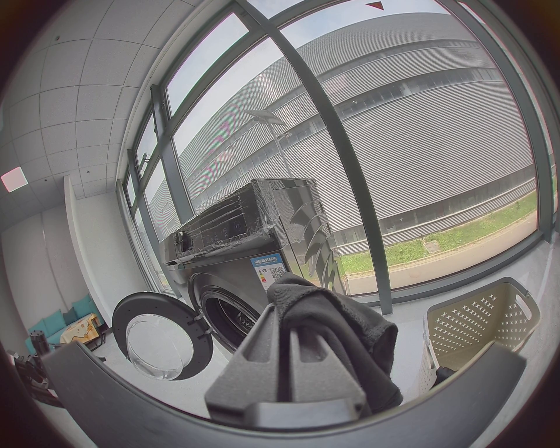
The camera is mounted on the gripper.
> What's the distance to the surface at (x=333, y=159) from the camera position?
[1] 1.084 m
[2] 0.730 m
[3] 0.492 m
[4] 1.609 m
2
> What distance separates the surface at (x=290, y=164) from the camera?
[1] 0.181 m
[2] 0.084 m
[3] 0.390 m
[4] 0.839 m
4
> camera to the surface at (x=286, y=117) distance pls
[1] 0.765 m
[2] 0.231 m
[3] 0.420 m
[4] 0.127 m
1
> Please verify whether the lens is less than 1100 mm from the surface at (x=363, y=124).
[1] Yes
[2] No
1
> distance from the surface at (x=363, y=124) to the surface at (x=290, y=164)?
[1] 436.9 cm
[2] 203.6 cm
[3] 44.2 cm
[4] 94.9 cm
3
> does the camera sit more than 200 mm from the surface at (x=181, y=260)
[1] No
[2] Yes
2
